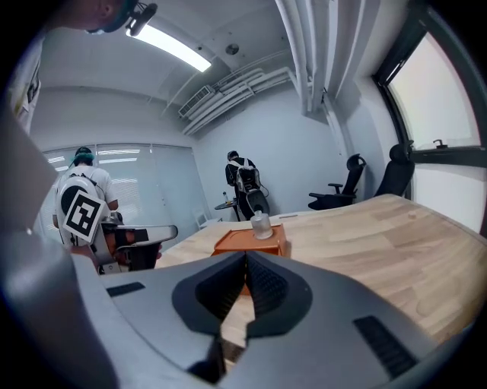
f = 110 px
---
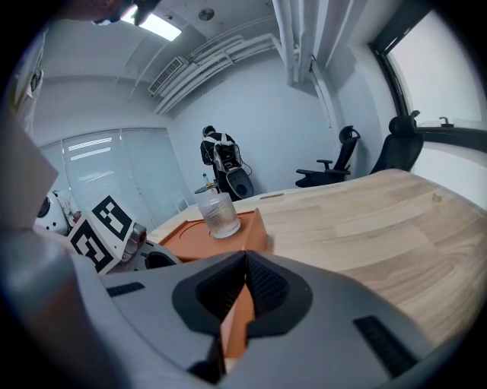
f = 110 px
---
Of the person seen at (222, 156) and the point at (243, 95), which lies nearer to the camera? the person seen at (222, 156)
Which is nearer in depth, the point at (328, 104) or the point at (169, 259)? the point at (169, 259)
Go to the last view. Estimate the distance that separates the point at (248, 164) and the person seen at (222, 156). around 0.78 m
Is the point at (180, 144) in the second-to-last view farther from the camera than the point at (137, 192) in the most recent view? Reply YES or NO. YES
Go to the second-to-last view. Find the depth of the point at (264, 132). around 2.10 m
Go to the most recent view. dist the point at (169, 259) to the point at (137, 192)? around 2.24 m
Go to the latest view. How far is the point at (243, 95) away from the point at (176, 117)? around 1.66 m
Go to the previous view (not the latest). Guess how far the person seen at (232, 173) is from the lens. around 1.69 m
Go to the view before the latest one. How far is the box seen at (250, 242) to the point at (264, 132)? around 2.24 m
